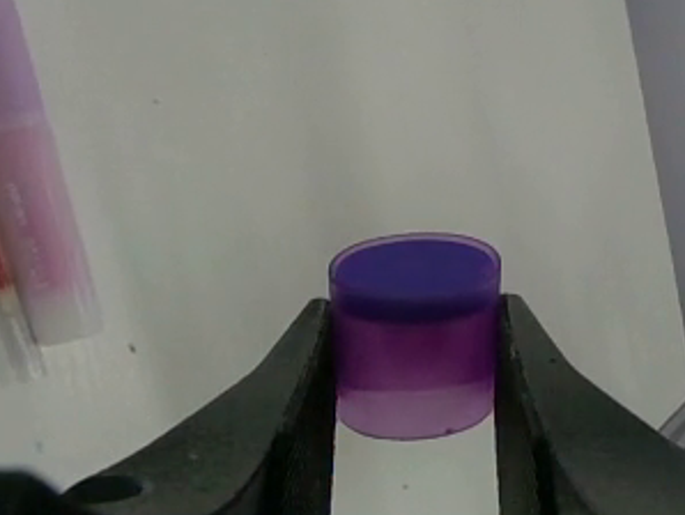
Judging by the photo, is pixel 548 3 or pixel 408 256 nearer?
pixel 408 256

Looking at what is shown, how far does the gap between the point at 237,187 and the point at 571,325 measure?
31.0 centimetres

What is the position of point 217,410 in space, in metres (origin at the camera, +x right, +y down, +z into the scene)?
(-0.014, 0.017, 0.102)

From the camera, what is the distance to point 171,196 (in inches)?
14.37

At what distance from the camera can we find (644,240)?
0.73 meters

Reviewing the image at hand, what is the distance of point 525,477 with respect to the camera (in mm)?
93

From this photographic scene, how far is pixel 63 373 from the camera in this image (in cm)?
32.4

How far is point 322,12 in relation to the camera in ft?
1.46

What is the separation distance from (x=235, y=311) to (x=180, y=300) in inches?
1.17

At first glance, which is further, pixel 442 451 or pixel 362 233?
pixel 442 451

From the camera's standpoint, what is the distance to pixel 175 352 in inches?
14.19

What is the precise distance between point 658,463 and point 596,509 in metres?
0.02

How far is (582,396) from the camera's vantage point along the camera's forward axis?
10.1 centimetres

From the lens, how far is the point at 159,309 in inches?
14.02

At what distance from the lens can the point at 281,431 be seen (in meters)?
0.09

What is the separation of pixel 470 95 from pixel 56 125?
0.28 metres

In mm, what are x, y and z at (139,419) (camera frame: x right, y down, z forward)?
(-75, 60, 346)

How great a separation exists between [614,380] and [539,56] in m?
0.25

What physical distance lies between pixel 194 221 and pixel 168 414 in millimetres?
77

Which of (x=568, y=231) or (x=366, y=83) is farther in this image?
(x=568, y=231)

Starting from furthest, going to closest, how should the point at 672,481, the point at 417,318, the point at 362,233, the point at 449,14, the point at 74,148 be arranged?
the point at 449,14 > the point at 362,233 > the point at 74,148 > the point at 417,318 > the point at 672,481

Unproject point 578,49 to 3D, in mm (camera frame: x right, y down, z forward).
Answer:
(179, -158, 666)

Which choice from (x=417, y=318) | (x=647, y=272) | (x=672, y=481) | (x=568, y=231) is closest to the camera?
(x=672, y=481)
